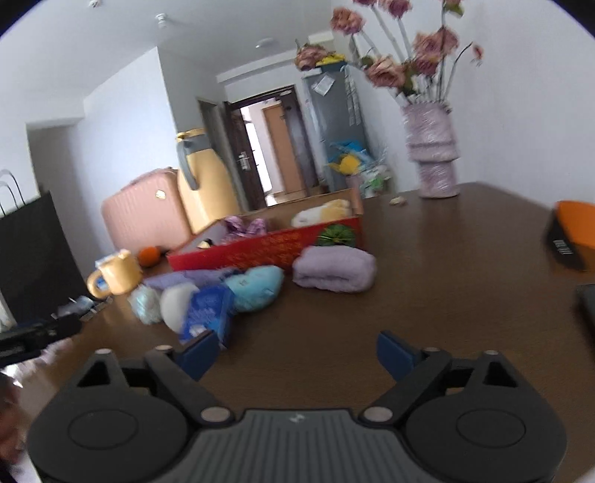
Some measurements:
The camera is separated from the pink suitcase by 692 millimeters.
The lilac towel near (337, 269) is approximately 55 millimeters in width.
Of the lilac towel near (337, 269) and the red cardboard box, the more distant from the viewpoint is the red cardboard box.
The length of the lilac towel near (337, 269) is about 104 millimeters.
